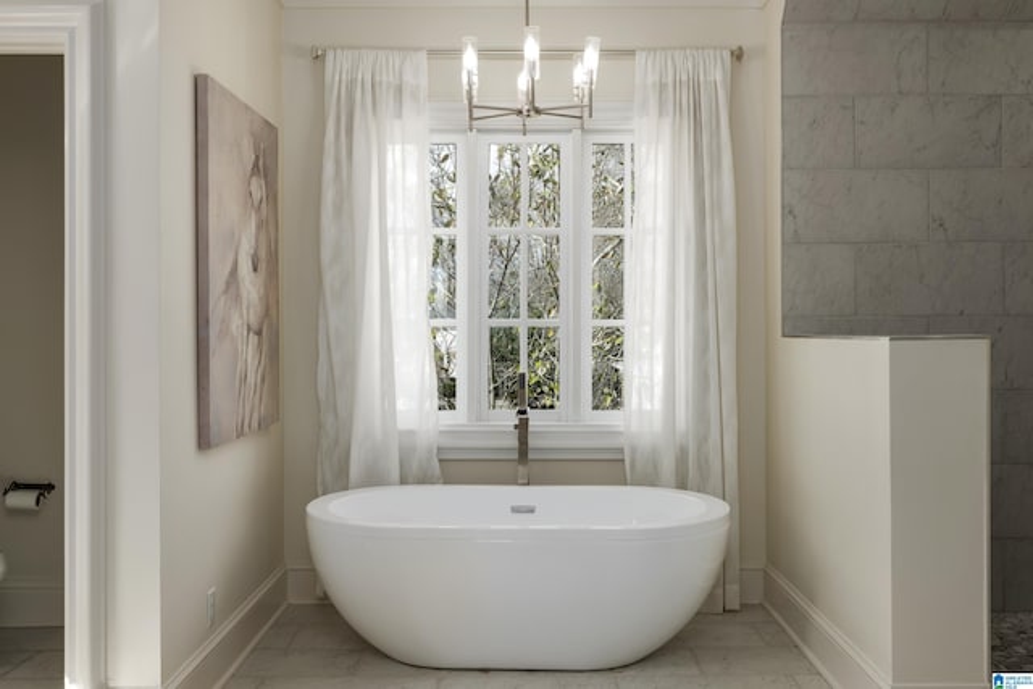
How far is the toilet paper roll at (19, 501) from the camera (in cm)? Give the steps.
Opposite edges: (3, 500), (38, 500)
True span ~ 14.9 cm
Span in pixels = 38 - 3 = 35 px
Focal length ~ 850 px
Depth = focal length * true span / span in pixels = 850 * 14.9 / 35 = 361.9 cm
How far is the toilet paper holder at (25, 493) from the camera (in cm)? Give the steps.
Opposite edges: (3, 489), (54, 491)
True span ~ 22.1 cm
Span in pixels = sqrt((54 - 3)**2 + (491 - 489)**2) = 51 px
Depth = focal length * true span / span in pixels = 850 * 22.1 / 51 = 368.3 cm
